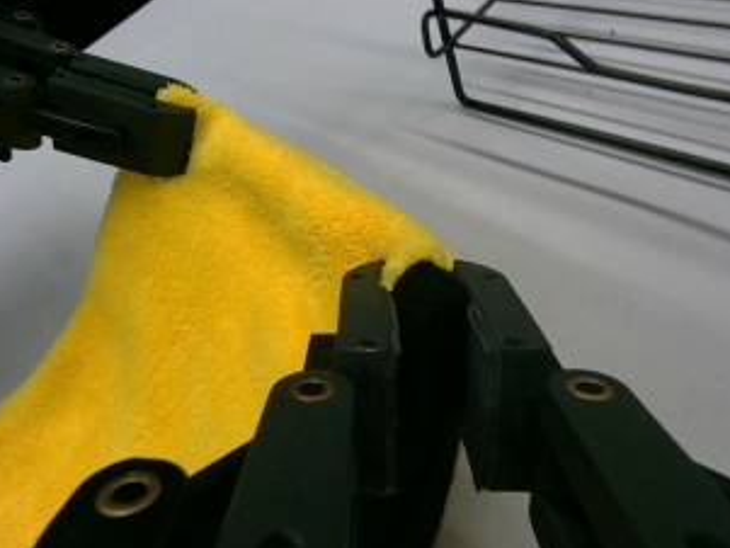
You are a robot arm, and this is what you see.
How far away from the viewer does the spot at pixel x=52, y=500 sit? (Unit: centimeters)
about 19 centimeters
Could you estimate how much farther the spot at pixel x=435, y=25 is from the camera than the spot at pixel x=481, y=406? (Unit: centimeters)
about 22 centimeters
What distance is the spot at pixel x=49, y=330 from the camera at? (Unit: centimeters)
about 25 centimeters
